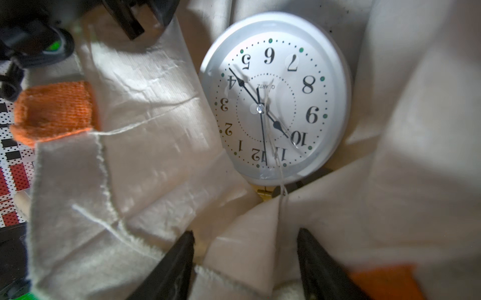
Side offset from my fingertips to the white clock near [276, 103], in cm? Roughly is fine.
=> 3 cm right
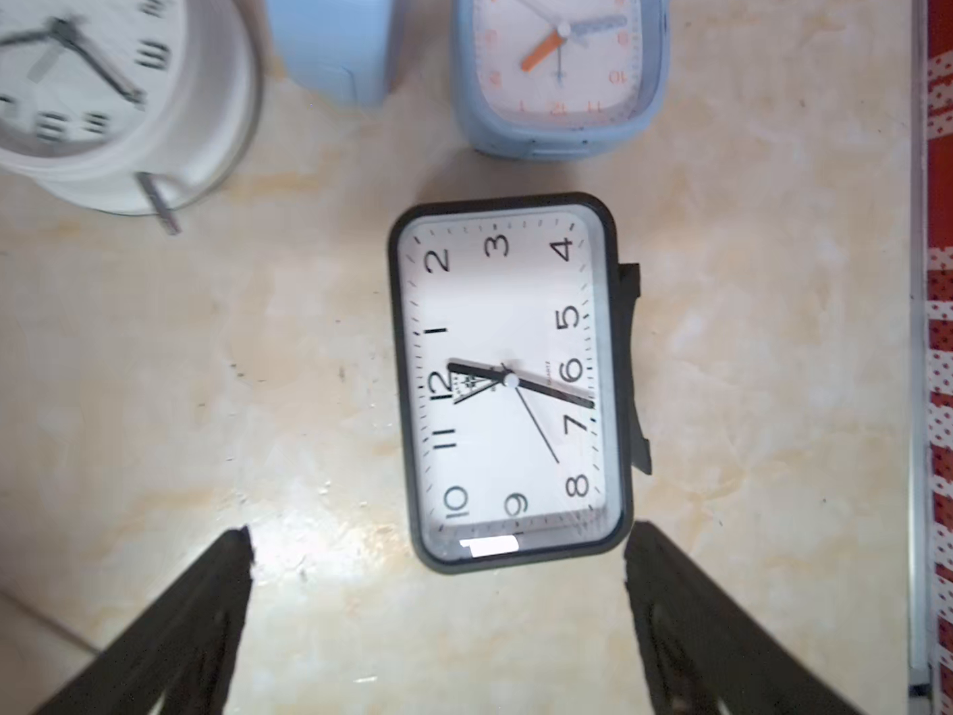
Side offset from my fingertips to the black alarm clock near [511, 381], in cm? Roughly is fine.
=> 3 cm right
